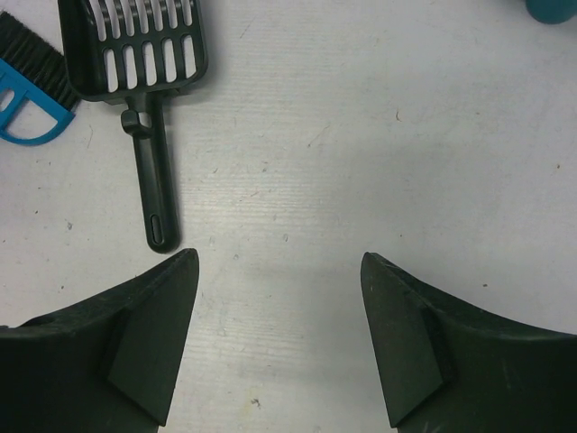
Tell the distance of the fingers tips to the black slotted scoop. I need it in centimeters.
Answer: ~22.2 centimetres
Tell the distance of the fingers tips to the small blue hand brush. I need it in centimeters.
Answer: ~26.9 centimetres
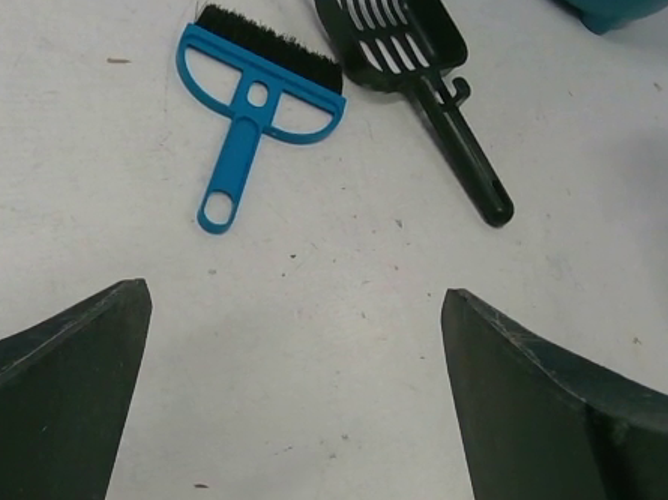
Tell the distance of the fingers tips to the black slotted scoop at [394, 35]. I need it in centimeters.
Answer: ~33.5 centimetres
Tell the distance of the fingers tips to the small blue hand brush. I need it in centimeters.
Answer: ~25.0 centimetres
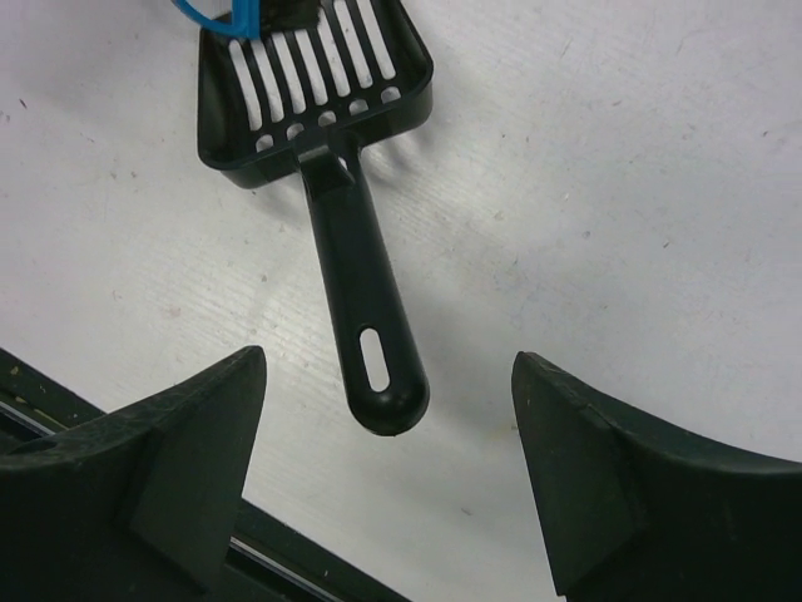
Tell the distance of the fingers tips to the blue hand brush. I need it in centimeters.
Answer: ~19.1 centimetres
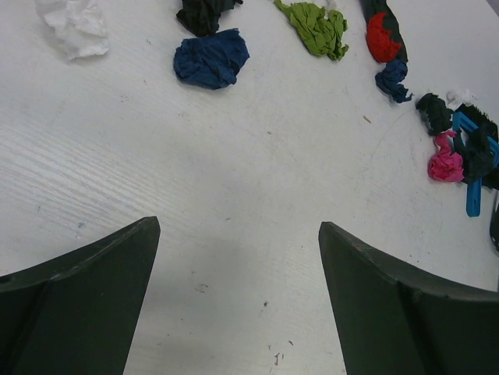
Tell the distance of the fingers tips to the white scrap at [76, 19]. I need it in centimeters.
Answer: ~16.5 centimetres
